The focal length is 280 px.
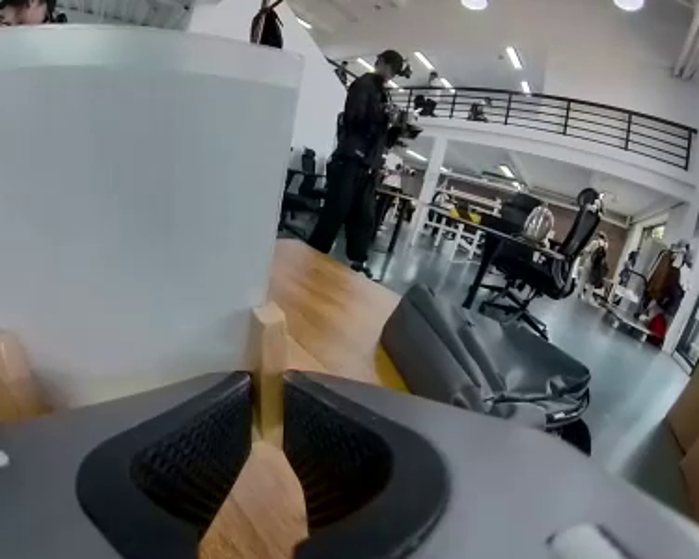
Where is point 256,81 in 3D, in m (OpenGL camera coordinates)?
(-0.025, 0.059, -0.067)

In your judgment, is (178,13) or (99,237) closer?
(99,237)

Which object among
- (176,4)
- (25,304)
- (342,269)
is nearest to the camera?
(25,304)

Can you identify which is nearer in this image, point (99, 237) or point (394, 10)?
point (99, 237)

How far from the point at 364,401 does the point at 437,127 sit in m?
6.754

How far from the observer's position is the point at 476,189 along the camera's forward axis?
5.753 meters

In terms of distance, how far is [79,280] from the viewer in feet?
0.218

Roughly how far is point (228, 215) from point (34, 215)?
0.209 ft

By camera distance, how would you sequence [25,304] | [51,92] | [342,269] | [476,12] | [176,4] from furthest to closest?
[476,12]
[176,4]
[342,269]
[25,304]
[51,92]

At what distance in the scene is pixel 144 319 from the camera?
8.3cm

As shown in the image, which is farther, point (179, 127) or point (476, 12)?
point (476, 12)

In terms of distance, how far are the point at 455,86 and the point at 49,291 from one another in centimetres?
728.6

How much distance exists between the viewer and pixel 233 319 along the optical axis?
0.319 feet

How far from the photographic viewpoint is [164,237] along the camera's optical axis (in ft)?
0.249

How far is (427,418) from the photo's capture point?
7.8cm

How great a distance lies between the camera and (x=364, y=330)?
635 mm

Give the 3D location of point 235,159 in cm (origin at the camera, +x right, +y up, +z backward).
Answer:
(-3.4, 3.7, -7.6)

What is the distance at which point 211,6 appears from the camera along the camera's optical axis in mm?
1885

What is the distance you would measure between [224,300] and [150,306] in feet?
0.088

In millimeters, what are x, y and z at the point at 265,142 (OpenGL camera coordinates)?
(-25, 43, -78)

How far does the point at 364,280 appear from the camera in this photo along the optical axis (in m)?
0.951

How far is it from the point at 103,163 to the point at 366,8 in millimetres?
6479

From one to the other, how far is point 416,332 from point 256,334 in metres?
0.456
